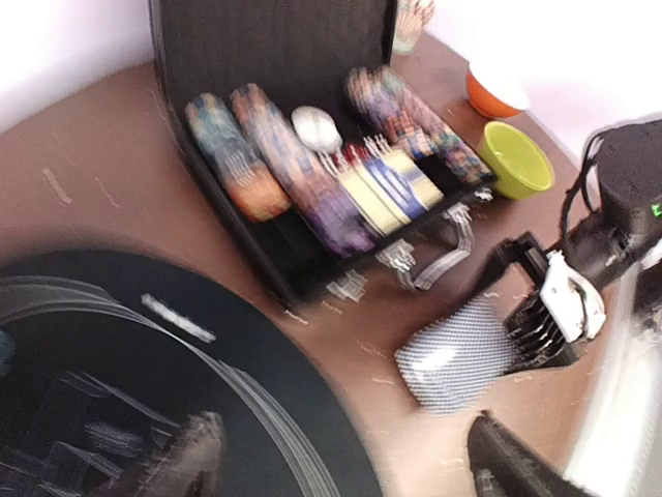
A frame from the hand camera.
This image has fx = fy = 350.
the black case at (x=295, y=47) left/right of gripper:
Left.
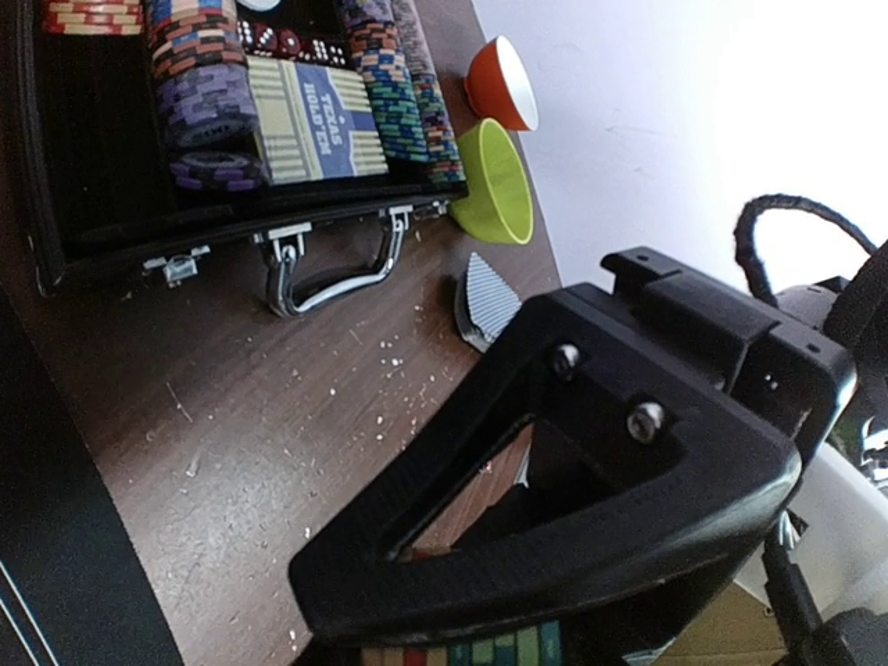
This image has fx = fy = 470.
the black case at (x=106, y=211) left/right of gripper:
Left.
